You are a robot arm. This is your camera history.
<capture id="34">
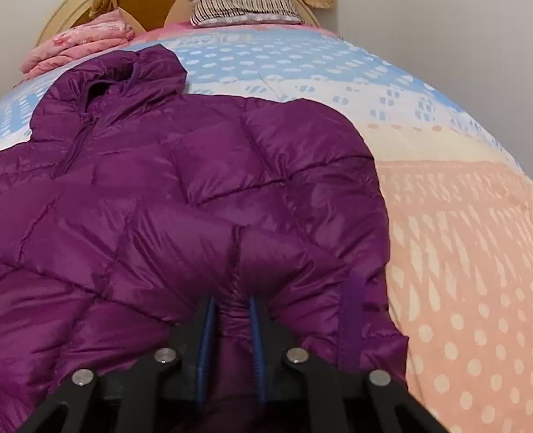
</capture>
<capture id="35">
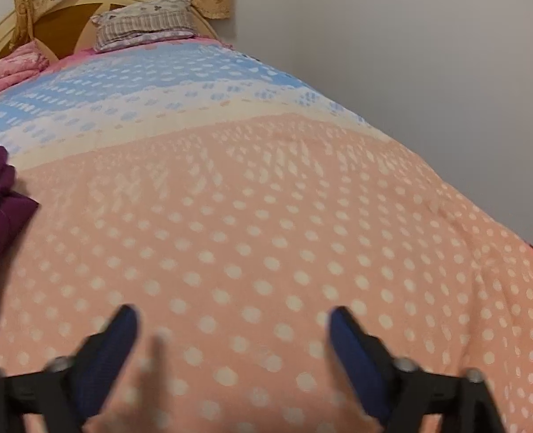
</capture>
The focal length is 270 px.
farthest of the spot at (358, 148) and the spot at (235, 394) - the spot at (358, 148)
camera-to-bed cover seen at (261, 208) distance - 211 mm
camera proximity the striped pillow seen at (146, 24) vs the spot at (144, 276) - the spot at (144, 276)
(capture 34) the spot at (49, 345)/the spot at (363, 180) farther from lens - the spot at (363, 180)
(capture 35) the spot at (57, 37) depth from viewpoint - 997 mm
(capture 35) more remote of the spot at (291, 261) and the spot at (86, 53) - the spot at (86, 53)
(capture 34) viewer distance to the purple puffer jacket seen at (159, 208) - 129 mm
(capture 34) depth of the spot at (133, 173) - 173 mm
